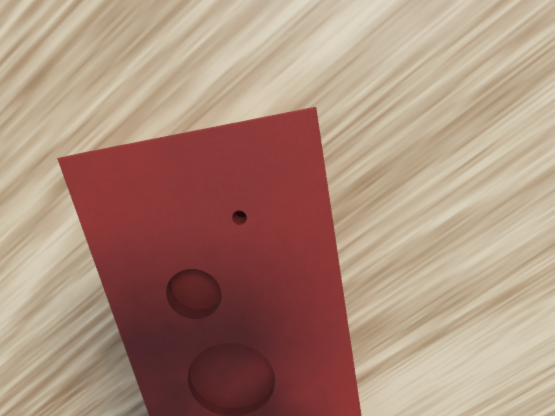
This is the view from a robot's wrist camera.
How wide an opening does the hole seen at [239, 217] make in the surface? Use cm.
0.4 cm.
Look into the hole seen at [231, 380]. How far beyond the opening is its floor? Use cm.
0.4 cm.
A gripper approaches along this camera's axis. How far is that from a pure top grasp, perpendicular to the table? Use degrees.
14 degrees.
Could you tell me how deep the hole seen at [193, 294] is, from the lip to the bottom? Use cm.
0.6 cm.
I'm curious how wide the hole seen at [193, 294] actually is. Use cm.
1.6 cm.
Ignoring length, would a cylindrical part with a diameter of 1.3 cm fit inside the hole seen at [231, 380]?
Yes.
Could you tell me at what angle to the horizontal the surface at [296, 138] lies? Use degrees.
0 degrees.
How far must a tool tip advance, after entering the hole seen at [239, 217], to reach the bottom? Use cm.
0.8 cm.
